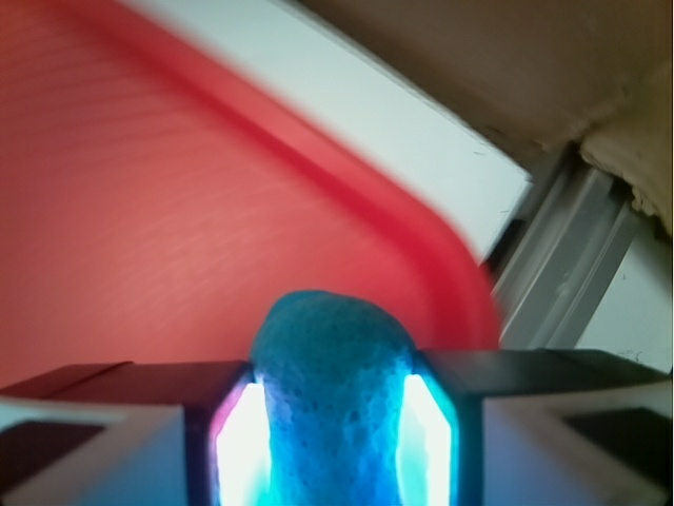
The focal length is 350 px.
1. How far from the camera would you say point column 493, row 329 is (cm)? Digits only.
12.4
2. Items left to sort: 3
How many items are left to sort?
There are 3 items left to sort.
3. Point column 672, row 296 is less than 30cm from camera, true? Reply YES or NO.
YES
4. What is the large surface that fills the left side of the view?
A red tray-like surface
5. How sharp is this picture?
Much of it is blurry, especially the parts closest to the camera.
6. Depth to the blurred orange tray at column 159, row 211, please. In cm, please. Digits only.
12.4
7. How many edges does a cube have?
Twelve edges
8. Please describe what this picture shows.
A gripper holds a rounded blue object with dark specks over a red tray-like surface, with a white edge and a grey metal rail beyond it.
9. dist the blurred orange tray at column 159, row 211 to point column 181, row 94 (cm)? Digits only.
4.4
